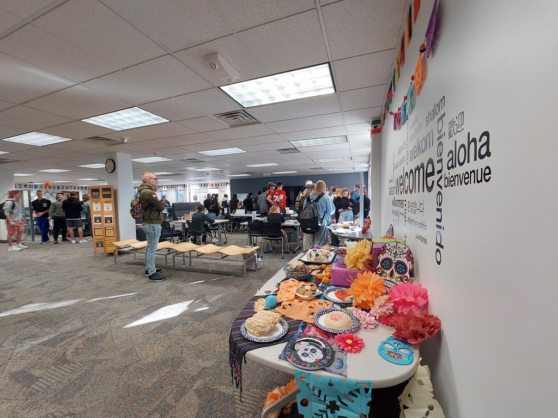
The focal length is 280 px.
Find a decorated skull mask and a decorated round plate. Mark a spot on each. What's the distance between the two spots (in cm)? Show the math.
Decorated skull mask: pixel (394, 263), depth ≈ 163.5 cm
Decorated round plate: pixel (270, 334), depth ≈ 130.1 cm
Difference in the image plane ≈ 77.2 cm
Depth difference = 163.5 - 130.1 = 33.4 cm
Total distance = sqrt(difference in the image plane^2 + depth difference^2) = sqrt(77.2^2 + 33.4^2) = 84.1 cm
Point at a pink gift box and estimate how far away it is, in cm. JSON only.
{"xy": [343, 275], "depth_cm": 178.4}
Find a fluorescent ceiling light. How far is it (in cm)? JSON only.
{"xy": [283, 87], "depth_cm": 289.9}
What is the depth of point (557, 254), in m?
0.754
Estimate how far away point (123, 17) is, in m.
1.838
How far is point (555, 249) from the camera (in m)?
0.760
